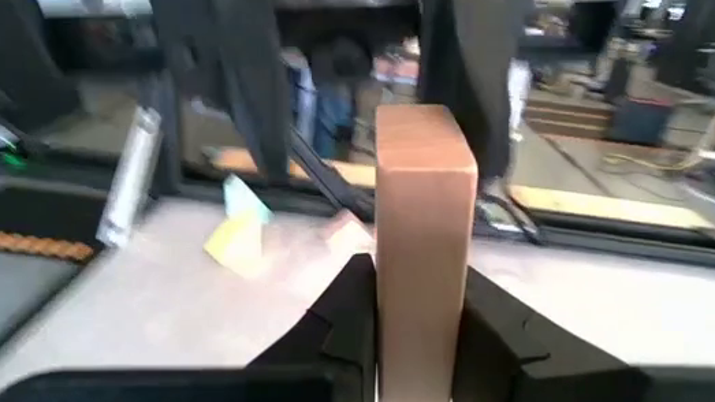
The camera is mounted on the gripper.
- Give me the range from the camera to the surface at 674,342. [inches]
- Around 16.0 inches.
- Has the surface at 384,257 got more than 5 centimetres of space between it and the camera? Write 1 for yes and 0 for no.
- 1
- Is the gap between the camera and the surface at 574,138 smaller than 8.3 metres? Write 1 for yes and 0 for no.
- 1
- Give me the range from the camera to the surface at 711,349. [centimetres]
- Its depth is about 40.5 centimetres.
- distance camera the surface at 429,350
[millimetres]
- About 81 millimetres.
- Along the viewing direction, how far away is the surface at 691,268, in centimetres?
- It's 53.3 centimetres away.
